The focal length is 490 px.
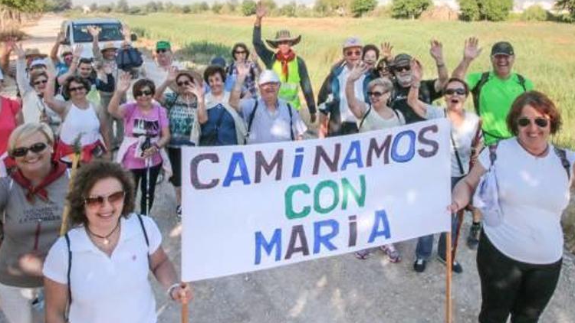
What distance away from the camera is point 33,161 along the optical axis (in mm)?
2670

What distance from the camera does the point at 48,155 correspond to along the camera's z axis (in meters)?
2.76

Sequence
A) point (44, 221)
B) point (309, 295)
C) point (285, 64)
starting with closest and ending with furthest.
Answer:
point (44, 221) < point (309, 295) < point (285, 64)

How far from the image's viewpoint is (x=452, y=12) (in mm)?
79495

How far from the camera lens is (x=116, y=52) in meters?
8.39

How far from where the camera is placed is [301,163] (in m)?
3.27

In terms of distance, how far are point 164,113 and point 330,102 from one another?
1.85 meters

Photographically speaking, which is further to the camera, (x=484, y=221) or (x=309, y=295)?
(x=309, y=295)

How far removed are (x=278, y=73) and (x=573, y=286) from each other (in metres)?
3.94

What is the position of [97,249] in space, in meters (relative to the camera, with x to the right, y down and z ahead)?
(-0.86, 0.40, 2.22)

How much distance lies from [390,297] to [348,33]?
39.4 meters

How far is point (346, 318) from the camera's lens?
4092mm

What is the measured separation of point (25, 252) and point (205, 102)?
256 cm

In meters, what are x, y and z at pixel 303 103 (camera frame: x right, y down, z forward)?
(0.40, -1.40, 11.80)

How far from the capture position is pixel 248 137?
4849 millimetres

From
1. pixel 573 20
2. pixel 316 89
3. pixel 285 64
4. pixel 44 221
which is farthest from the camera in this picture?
pixel 573 20

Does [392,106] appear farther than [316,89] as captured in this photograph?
No

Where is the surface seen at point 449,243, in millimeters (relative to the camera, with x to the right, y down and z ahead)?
(1165, 586, 3512)

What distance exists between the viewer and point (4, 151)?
14.9ft

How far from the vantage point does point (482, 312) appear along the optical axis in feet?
10.9

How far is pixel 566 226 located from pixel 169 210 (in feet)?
15.7

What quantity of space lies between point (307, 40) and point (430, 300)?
966 inches
